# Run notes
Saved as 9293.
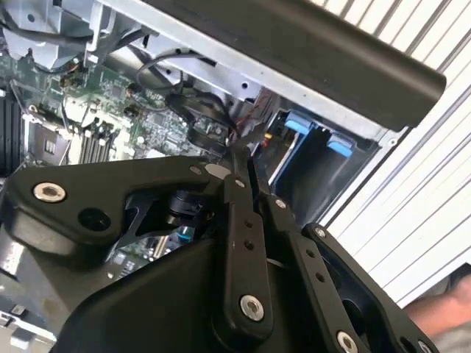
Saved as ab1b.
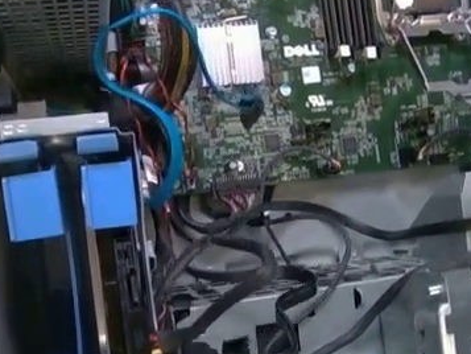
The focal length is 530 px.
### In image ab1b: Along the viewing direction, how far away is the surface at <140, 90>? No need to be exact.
Its depth is about 31 cm.

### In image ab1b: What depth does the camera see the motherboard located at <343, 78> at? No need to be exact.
Roughly 39 cm from the viewpoint.

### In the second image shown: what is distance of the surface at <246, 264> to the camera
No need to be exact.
It's roughly 37 cm from the lens.

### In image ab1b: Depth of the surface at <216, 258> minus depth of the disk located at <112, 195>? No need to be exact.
That's about 16 cm.

